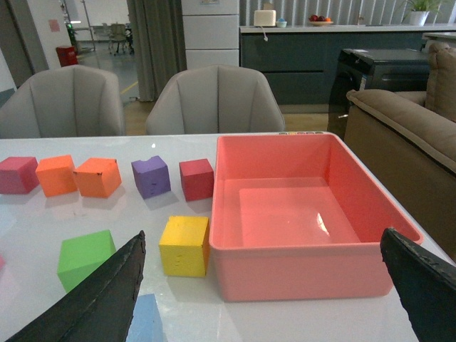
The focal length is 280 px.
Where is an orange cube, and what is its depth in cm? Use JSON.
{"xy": [97, 177], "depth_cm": 55.8}
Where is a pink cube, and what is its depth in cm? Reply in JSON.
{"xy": [197, 172], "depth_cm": 54.8}
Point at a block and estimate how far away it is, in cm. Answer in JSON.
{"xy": [184, 241], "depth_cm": 37.8}
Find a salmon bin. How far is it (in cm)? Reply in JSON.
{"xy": [301, 214], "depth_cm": 52.6}
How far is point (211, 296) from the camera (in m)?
0.381
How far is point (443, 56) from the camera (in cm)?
142.2
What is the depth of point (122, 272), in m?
0.081
